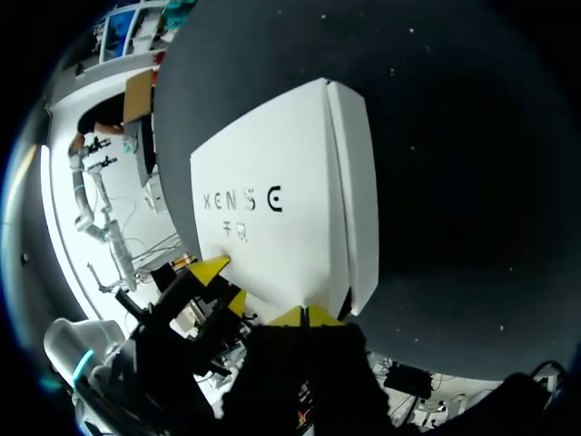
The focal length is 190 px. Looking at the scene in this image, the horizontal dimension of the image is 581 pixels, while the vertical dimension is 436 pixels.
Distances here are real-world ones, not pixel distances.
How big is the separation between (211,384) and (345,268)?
4018 millimetres

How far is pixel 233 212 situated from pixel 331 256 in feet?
0.30

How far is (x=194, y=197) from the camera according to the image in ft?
0.65

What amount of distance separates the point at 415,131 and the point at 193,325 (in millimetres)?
3883

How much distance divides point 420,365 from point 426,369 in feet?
0.04

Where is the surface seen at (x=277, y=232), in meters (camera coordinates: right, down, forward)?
(-0.016, -0.001, 0.117)

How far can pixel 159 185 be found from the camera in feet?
6.53

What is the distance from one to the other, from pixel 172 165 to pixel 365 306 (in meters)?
0.53

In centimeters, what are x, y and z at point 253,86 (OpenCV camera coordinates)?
(-4.9, -14.4, 14.1)

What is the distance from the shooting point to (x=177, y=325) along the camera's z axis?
2.54 metres

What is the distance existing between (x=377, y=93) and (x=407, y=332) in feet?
0.65

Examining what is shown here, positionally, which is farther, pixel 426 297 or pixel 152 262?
pixel 152 262

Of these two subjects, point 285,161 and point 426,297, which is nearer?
point 285,161

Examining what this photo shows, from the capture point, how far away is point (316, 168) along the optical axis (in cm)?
8.8

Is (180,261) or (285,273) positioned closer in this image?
(285,273)

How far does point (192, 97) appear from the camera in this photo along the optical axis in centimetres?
21.9

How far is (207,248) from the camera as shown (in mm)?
204

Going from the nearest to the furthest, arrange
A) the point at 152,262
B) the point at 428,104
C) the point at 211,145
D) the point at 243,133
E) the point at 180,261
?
1. the point at 428,104
2. the point at 243,133
3. the point at 211,145
4. the point at 152,262
5. the point at 180,261

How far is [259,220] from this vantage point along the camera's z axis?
12.7 cm

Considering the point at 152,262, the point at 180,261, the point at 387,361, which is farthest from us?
the point at 180,261

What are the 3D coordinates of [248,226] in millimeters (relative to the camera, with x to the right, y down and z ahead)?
(-41, -5, 137)

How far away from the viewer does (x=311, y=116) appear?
81 mm

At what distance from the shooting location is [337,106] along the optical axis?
0.08 metres
